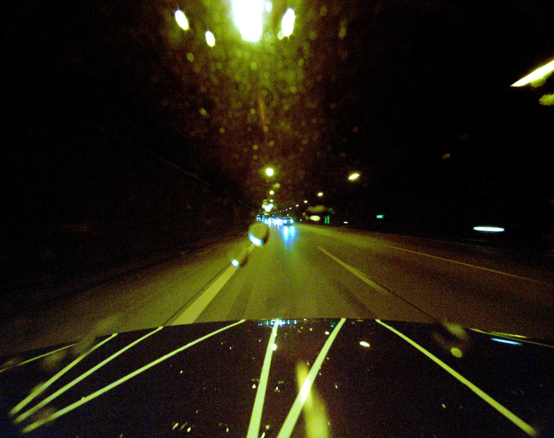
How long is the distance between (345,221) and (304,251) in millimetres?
22327

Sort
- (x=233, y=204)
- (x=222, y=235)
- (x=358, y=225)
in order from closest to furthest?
(x=222, y=235) → (x=233, y=204) → (x=358, y=225)

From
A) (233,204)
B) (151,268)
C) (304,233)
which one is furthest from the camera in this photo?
(233,204)

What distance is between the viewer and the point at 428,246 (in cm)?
1006

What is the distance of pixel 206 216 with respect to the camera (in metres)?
14.3

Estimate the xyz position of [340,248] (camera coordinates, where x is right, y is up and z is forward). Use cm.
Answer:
(334, -146, 1043)

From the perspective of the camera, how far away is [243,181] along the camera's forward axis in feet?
59.5

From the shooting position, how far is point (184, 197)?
1087cm

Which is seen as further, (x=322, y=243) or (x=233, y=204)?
(x=233, y=204)

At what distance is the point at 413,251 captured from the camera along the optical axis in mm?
8954

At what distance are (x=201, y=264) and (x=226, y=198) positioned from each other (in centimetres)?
1327

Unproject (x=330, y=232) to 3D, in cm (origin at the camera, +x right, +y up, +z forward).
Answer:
(572, -123, 2138)

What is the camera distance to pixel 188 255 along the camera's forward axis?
30.2 feet

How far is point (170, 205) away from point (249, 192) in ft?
55.6

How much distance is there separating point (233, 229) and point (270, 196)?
31.2ft

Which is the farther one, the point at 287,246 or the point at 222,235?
the point at 222,235

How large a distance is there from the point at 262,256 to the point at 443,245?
9617 millimetres

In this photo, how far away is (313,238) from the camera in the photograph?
52.1ft

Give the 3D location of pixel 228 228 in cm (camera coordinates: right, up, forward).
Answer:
(-539, -82, 2126)

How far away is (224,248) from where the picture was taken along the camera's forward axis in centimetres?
1156

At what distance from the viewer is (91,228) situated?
543 centimetres

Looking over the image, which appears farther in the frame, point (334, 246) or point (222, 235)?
point (222, 235)

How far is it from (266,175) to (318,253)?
28.2 ft
